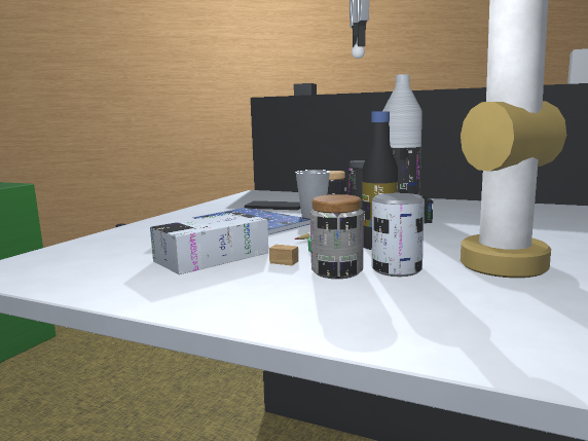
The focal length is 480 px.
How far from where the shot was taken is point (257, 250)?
79.5 centimetres

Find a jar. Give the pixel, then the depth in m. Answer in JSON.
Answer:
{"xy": [336, 235], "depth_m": 0.651}

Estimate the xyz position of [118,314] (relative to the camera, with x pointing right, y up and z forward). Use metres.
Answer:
(-0.208, -0.112, 0.575)

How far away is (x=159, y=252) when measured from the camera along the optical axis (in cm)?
75.4

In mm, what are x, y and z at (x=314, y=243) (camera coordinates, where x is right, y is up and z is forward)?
(29, -32, 675)

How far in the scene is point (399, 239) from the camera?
2.151 ft

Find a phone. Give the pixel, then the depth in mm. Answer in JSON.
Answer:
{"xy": [273, 205], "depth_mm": 1213}

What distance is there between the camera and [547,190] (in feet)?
3.957

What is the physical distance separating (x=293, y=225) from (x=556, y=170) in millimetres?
712

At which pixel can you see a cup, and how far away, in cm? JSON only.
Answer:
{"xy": [310, 188], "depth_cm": 104.9}

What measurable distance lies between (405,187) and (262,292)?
0.537m

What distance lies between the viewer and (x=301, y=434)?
162.6cm

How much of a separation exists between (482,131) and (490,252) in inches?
6.66

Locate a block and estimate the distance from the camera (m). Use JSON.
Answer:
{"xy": [284, 255], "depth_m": 0.740}

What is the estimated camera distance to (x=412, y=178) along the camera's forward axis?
1.048m

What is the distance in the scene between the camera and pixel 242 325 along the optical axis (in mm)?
531

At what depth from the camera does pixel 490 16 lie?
0.638 meters

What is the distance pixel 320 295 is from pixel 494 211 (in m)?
0.280
